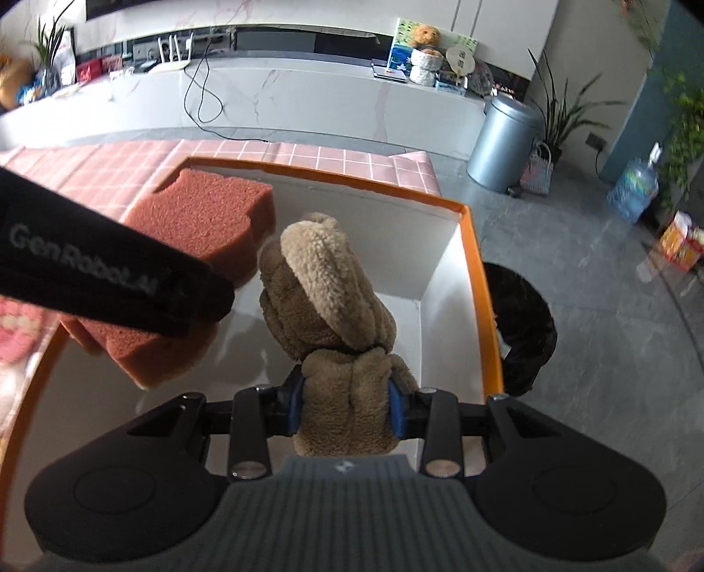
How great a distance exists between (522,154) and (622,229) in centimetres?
97.1

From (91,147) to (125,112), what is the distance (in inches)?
47.46

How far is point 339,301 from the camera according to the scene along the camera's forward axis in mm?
120

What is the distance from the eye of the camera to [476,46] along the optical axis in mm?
1165

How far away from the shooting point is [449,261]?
244mm

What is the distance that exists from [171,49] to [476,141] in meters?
1.599

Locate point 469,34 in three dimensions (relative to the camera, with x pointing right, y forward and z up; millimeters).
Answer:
(580, 1121, 1257)

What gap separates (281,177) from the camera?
219 millimetres

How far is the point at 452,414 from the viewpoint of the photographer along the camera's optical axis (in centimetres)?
8.5

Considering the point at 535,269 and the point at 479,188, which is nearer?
the point at 535,269

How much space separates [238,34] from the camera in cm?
116.3

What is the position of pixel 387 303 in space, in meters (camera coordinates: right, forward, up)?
(0.036, 0.300, -0.005)

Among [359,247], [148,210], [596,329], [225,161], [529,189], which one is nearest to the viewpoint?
[148,210]

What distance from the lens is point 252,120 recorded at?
1.324 m

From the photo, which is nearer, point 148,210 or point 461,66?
point 148,210

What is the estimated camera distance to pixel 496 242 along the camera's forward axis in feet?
3.555

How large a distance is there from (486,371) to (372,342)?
66 mm
